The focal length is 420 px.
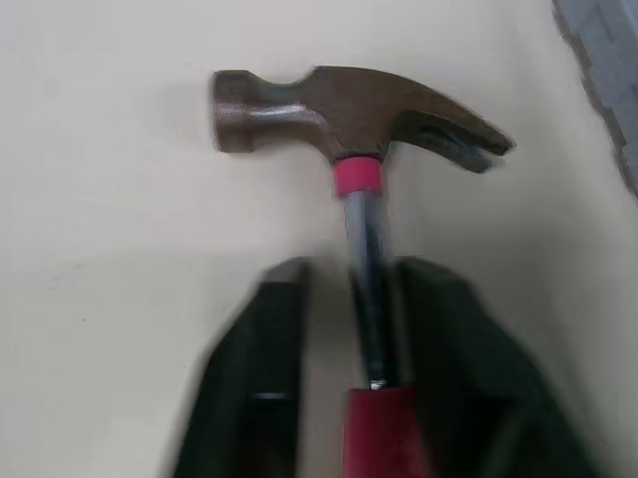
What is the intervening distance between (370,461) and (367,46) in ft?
0.354

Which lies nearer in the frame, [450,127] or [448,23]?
[450,127]

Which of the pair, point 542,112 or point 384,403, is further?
point 542,112

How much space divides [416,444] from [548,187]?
0.244 feet

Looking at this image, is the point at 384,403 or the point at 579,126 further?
the point at 579,126

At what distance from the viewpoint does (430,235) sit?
0.347 feet

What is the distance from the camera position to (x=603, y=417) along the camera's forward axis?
0.096 metres

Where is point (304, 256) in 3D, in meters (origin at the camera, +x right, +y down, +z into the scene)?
(-0.004, 0.004, 0.101)

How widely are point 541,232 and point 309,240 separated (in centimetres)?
6.0

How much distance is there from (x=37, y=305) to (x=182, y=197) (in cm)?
4.1

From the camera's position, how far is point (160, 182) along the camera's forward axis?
0.341ft

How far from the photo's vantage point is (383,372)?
0.087 metres

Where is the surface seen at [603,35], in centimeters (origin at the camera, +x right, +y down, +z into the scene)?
(7.7, -5.5, 11.1)

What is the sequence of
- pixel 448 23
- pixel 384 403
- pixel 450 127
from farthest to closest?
pixel 448 23
pixel 450 127
pixel 384 403

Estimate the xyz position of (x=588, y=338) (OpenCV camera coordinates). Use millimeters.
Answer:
(65, 24, 100)

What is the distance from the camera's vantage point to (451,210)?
10.8 cm

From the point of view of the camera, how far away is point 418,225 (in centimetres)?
10.6

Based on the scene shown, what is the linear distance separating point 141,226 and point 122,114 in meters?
0.032

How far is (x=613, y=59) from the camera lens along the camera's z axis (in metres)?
0.110

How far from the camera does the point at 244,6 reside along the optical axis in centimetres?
12.2

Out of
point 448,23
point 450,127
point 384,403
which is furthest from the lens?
point 448,23

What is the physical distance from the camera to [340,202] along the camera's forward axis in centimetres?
10.5

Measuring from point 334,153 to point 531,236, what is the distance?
0.055 m
